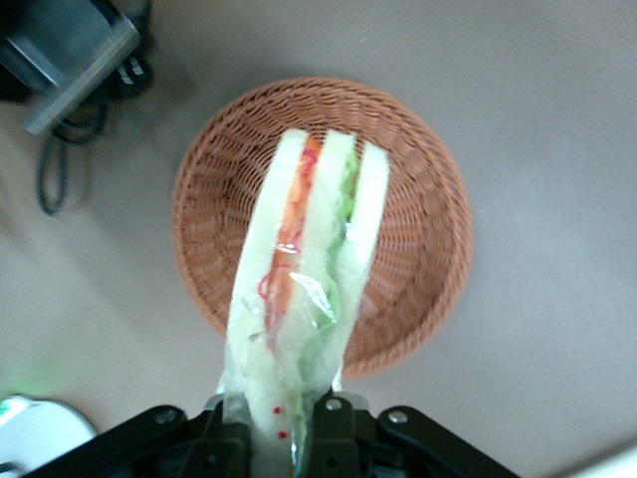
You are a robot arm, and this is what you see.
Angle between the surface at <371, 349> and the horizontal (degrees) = 61°
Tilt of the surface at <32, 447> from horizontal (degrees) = 3°
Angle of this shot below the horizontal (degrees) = 72°
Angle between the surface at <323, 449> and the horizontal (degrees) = 82°
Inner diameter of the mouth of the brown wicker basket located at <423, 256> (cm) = 26.6 cm
